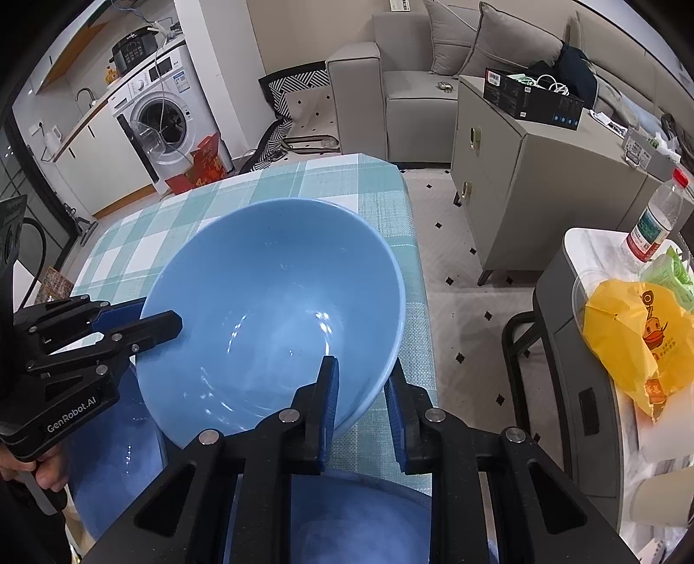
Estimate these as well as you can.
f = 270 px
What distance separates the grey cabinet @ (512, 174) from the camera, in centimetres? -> approximately 38.6 cm
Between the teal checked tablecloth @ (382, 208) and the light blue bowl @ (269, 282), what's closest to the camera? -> the light blue bowl
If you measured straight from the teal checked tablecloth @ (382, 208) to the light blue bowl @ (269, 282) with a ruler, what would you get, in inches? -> approximately 6.1 in
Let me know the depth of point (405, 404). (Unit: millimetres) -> approximately 84 mm
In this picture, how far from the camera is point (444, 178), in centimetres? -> approximately 99.2 cm
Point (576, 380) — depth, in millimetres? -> approximately 316 mm
